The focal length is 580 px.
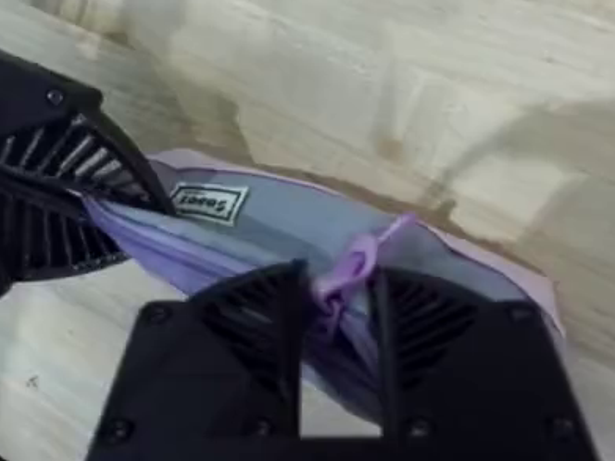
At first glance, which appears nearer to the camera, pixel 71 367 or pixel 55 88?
pixel 55 88

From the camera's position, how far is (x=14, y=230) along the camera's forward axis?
227 millimetres

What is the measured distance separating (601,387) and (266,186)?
0.581ft

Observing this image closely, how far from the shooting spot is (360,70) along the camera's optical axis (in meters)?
0.279

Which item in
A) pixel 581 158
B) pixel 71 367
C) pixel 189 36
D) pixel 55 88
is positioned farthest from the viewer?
pixel 71 367

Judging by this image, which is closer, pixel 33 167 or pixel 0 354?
pixel 33 167

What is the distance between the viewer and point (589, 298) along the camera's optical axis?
25.4 cm

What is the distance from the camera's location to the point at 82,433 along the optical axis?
0.372m

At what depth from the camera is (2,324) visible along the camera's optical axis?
0.386 m

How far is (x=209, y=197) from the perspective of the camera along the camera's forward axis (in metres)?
0.260

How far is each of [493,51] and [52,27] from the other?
251 millimetres

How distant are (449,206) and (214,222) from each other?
11.0cm

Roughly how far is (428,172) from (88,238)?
154mm

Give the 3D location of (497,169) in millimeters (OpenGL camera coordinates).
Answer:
(88, 28, -261)

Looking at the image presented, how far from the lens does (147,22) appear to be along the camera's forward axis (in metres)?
0.319

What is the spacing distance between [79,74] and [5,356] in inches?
7.56

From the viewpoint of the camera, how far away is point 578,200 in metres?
0.250

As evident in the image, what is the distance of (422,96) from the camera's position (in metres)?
0.270

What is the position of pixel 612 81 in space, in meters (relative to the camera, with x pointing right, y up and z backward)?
(0.131, 0.064, -0.240)

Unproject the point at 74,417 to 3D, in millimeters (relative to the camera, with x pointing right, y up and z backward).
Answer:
(-147, -119, -373)

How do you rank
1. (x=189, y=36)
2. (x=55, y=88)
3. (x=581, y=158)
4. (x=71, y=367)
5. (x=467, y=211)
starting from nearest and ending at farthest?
(x=55, y=88) < (x=581, y=158) < (x=467, y=211) < (x=189, y=36) < (x=71, y=367)

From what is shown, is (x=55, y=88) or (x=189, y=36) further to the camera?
(x=189, y=36)

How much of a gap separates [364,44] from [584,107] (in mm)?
105
